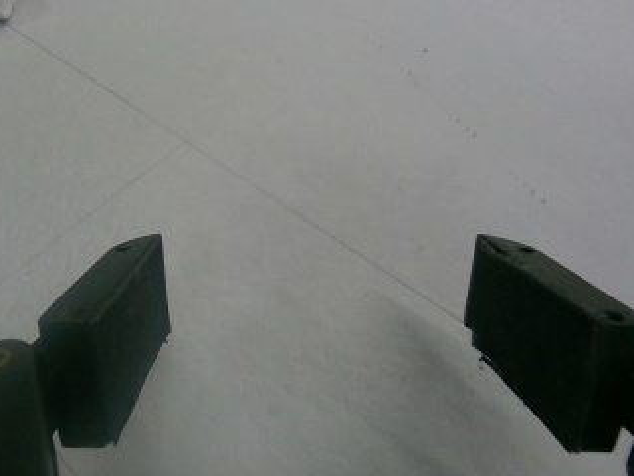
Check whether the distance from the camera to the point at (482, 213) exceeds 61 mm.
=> yes
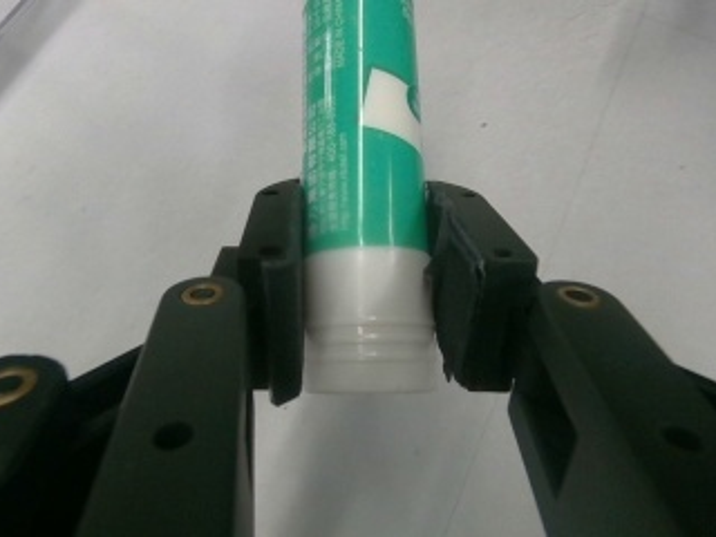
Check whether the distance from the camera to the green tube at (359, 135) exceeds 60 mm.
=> yes
